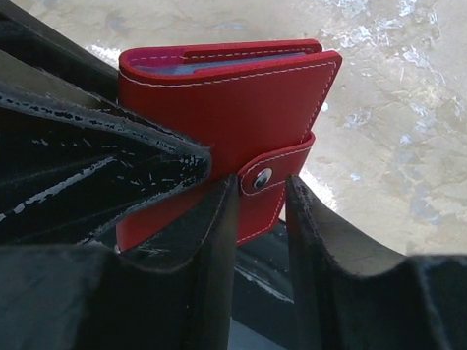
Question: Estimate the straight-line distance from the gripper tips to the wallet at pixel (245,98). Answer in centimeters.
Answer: Something like 4.2 centimeters.

